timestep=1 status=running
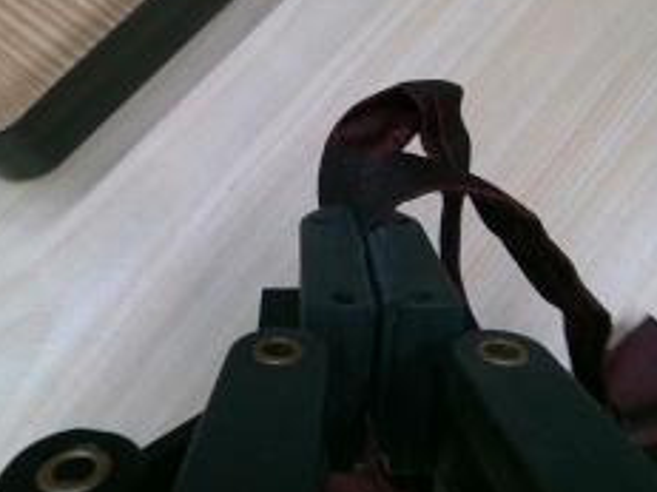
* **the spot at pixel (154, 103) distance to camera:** 208 millimetres
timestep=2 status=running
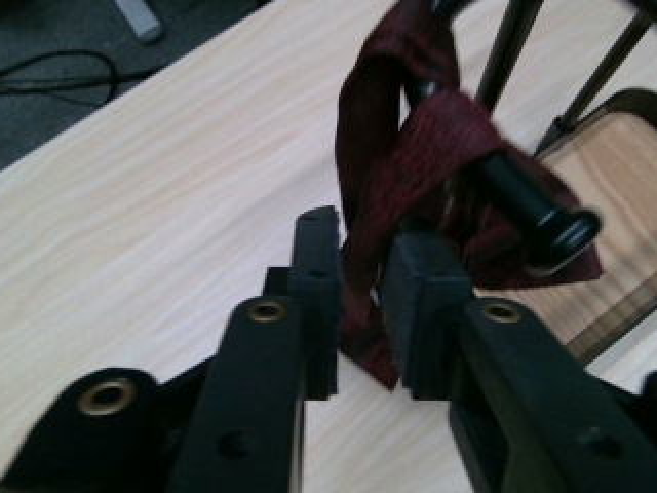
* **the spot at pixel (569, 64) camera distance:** 301 millimetres
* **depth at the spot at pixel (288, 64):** 328 millimetres
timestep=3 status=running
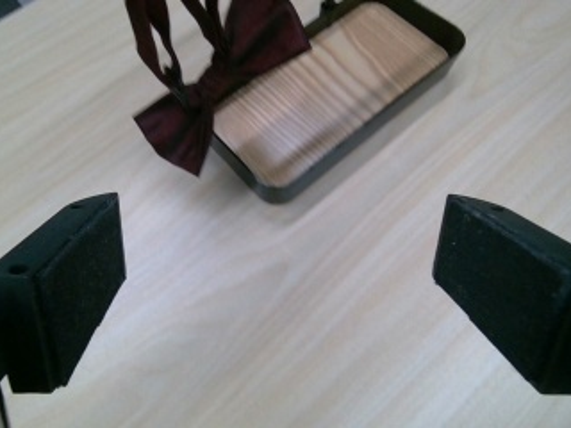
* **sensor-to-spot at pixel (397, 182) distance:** 292 millimetres
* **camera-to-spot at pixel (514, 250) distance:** 81 millimetres
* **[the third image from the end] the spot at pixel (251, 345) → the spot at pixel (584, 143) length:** 167 millimetres
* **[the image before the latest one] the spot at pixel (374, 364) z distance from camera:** 241 millimetres
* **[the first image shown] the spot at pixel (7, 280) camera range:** 189 millimetres
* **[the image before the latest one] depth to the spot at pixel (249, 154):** 305 millimetres
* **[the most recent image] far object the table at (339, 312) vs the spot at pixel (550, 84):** The spot at pixel (550, 84)
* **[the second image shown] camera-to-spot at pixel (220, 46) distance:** 343 millimetres
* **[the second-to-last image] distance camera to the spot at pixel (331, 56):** 327 millimetres
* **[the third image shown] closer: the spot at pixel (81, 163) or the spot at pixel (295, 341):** The spot at pixel (295, 341)
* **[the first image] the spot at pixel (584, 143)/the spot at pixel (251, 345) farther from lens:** The spot at pixel (584, 143)
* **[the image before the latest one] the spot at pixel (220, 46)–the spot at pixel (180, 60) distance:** 34 millimetres
